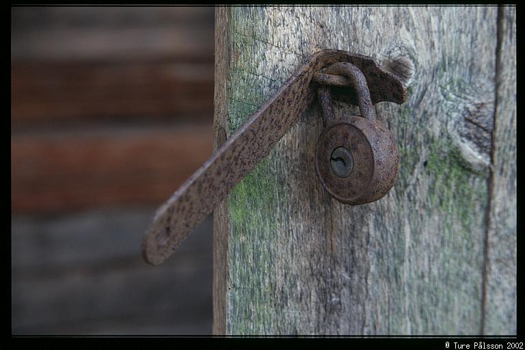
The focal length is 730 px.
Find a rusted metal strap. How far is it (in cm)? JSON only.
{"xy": [255, 148], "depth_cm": 36.9}
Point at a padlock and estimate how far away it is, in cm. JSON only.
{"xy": [355, 147], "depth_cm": 37.0}
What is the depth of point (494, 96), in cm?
44.3
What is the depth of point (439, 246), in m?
0.45
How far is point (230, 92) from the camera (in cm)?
39.3
